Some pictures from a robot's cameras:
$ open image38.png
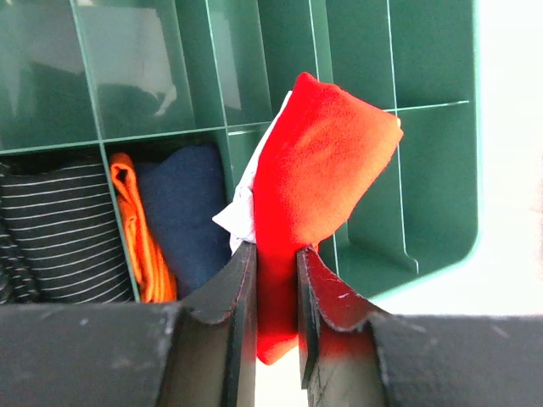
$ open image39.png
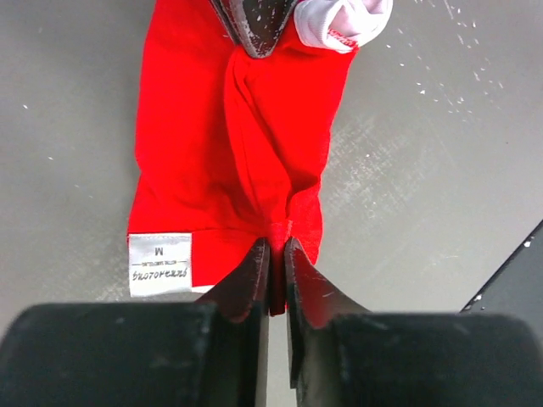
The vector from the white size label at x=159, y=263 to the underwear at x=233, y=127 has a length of 0.083 m.
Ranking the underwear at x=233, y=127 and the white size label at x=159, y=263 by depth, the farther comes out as the white size label.
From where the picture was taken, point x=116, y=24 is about 0.173 m away.
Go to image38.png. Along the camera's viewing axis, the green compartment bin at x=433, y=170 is 0.265 m out.
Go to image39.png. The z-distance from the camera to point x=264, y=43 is 0.142 m.
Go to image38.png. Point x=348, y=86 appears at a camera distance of 0.259 m.
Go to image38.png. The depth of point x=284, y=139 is 0.123 m.
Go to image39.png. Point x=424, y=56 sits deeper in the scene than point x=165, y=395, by 0.180 m.
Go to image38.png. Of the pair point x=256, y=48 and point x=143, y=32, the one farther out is point x=256, y=48.
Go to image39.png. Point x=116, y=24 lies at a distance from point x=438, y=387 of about 0.206 m.
